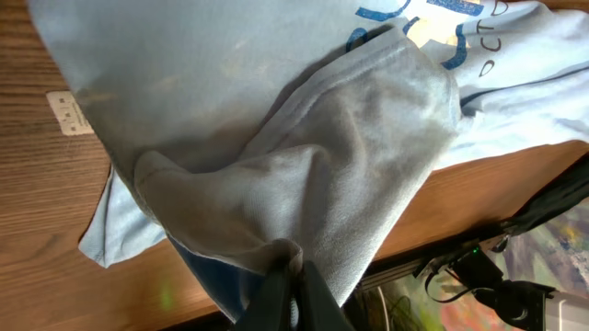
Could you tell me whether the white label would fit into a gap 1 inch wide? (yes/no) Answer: yes
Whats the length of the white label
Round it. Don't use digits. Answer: one inch
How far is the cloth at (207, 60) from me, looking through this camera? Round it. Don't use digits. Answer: six inches
